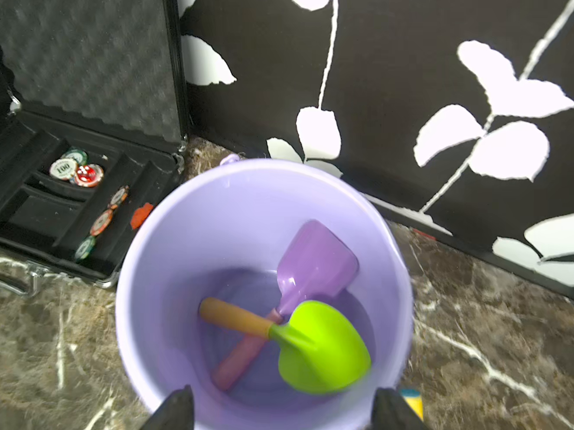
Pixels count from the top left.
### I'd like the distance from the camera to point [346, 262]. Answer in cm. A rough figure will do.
28 cm.

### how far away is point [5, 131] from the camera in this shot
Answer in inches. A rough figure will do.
18 in.

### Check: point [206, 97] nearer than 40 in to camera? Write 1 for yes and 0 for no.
1

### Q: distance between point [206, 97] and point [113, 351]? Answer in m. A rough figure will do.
0.37 m.

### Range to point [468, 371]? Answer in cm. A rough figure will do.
36 cm.

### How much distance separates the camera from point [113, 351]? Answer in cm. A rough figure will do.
33 cm.

